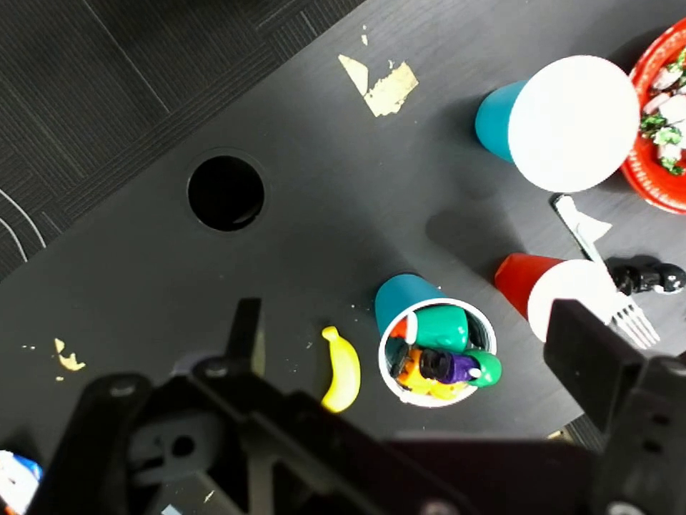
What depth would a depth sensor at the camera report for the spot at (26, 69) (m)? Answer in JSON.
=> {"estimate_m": 1.095}
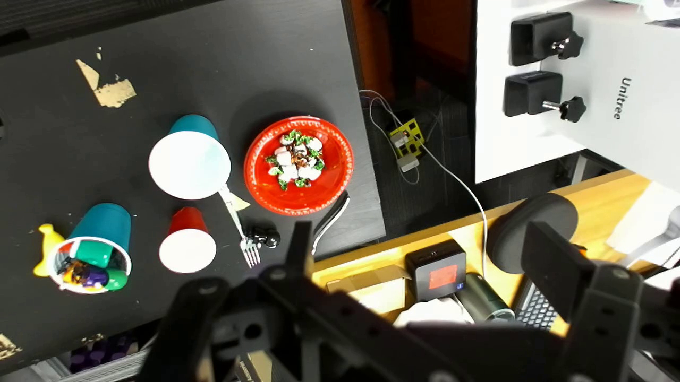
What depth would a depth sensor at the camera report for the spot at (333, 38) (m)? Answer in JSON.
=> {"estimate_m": 0.591}
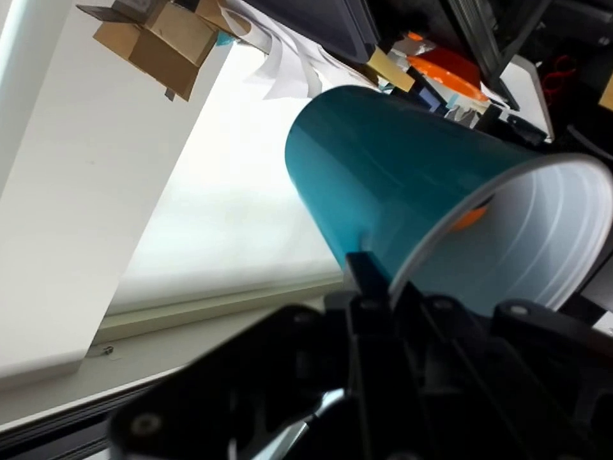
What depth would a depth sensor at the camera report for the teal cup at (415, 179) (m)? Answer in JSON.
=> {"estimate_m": 0.152}
